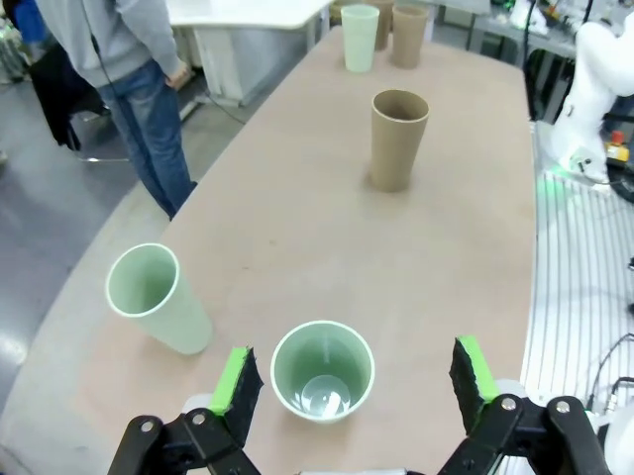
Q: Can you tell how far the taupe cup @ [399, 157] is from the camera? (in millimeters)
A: 528 mm
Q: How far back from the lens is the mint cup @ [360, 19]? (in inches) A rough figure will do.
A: 27 in
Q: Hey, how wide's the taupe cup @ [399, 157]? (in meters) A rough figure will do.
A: 0.07 m
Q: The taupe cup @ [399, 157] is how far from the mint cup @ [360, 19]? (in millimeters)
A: 408 mm
